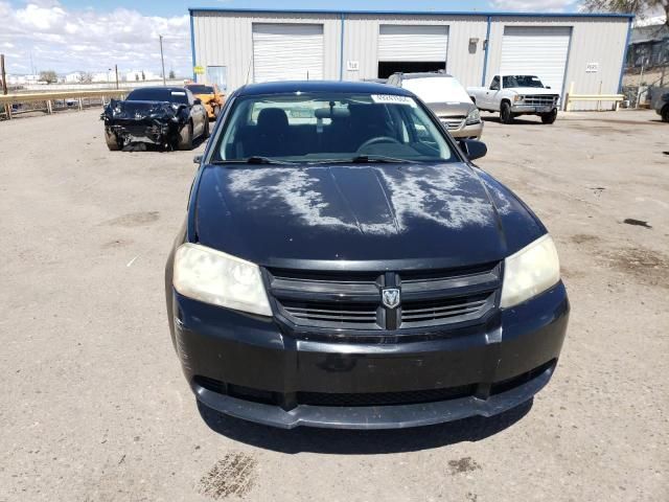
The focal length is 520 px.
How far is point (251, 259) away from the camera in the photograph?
82.7 inches

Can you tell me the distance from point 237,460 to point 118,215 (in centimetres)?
492

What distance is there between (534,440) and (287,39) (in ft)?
94.7

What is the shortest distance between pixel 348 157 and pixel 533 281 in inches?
59.7

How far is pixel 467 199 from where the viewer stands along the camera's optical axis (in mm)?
2621

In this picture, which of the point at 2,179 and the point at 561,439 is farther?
the point at 2,179

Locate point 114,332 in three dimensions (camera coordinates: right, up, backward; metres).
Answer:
(-1.46, -0.54, -3.45)

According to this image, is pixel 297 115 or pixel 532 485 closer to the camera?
pixel 532 485

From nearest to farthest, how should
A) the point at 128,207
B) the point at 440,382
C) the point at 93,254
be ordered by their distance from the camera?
the point at 440,382, the point at 93,254, the point at 128,207

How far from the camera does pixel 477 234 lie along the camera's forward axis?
226 cm

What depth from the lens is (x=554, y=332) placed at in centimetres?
225

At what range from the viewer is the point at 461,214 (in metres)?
2.42

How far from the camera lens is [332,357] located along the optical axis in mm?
1961

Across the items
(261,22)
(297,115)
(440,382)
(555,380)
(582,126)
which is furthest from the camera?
(261,22)

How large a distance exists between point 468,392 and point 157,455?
140 centimetres

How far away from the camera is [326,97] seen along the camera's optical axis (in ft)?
12.3

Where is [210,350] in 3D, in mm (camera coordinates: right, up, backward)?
(-499, -402, -2086)

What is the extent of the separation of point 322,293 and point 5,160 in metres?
11.2

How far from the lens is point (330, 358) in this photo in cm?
196

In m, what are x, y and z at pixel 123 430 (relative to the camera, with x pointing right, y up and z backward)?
(-1.01, -0.86, -2.47)

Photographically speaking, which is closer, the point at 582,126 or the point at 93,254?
the point at 93,254

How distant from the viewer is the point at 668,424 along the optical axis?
2541 millimetres

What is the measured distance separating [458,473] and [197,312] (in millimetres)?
1301
